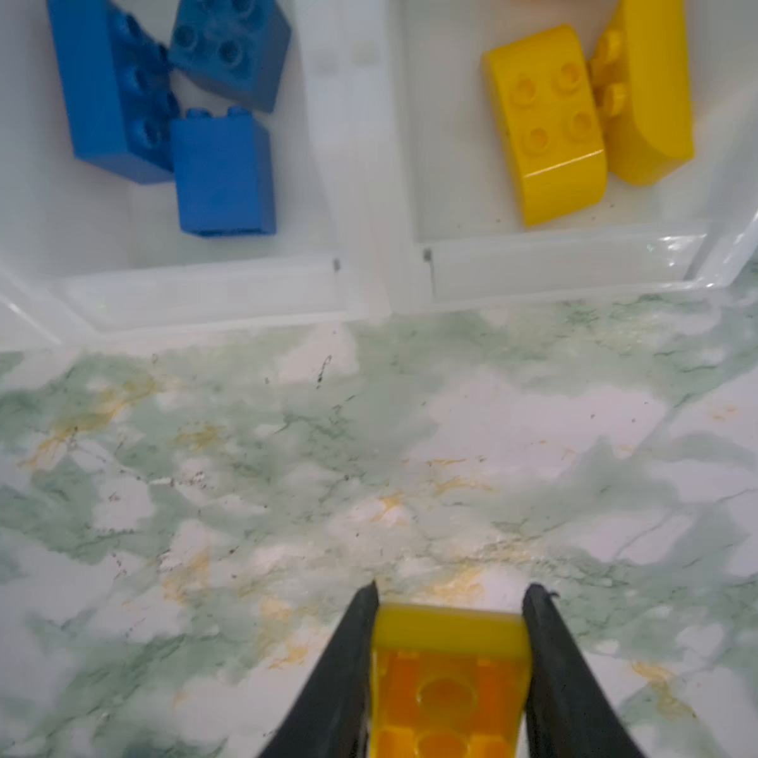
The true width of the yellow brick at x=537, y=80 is 0.033 meters.
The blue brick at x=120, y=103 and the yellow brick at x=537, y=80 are 0.143 meters apart.
